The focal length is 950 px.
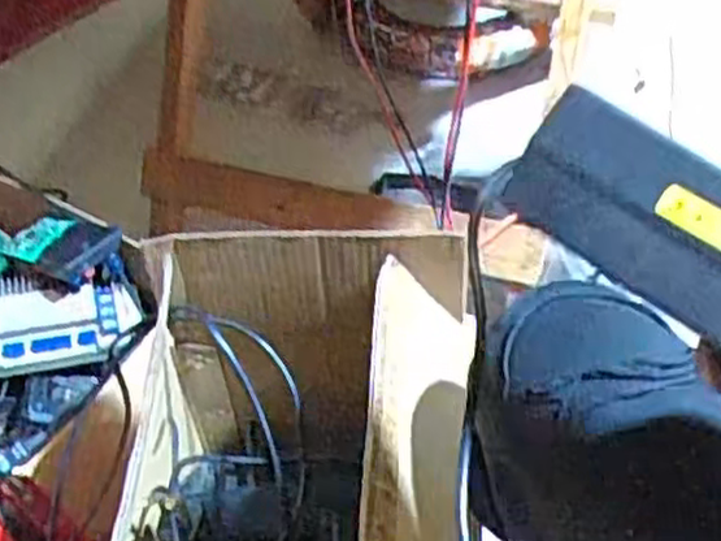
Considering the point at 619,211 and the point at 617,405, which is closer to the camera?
the point at 619,211

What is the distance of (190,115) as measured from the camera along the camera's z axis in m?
1.32

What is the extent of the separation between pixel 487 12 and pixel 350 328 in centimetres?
68.4

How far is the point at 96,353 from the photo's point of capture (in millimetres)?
880

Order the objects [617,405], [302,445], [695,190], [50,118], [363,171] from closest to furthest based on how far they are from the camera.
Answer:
[695,190]
[617,405]
[302,445]
[363,171]
[50,118]

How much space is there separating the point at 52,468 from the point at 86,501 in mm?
64

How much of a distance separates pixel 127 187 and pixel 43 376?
26.18 inches

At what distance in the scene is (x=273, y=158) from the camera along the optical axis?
135.6cm

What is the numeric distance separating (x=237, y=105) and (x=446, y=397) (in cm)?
77.9

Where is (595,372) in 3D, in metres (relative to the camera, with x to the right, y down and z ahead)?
(0.122, 0.053, 0.489)

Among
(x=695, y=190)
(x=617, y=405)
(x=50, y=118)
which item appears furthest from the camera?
(x=50, y=118)

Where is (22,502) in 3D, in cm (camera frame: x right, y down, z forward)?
(-27.1, 18.6, 76.5)

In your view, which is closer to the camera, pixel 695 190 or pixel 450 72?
pixel 695 190

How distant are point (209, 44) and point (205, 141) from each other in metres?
0.16

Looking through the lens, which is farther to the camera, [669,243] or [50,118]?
[50,118]

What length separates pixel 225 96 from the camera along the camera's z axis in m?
1.30

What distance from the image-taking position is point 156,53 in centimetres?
130.5

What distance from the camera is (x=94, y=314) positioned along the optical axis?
34.78 inches

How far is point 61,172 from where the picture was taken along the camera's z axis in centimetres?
146.2

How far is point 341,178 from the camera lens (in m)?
1.33

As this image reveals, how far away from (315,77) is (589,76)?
0.38 metres

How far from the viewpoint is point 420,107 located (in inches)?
51.49

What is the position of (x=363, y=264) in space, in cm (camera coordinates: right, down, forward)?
(0.2, -0.4, 64.4)
